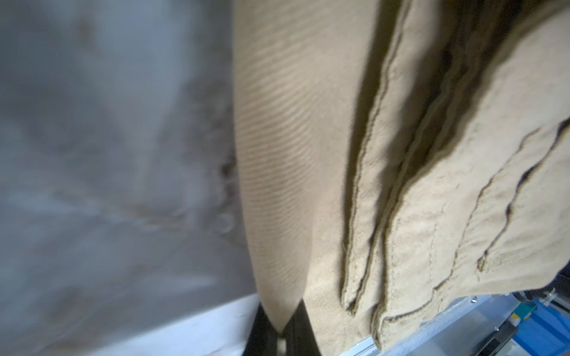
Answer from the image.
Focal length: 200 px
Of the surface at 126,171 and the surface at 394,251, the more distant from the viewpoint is the surface at 394,251.
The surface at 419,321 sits 15 cm from the camera.
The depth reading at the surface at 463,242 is 12 cm.
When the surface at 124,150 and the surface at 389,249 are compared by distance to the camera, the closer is the surface at 124,150.
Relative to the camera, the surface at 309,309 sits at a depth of 11 cm.
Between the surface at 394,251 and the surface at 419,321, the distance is 10 cm.
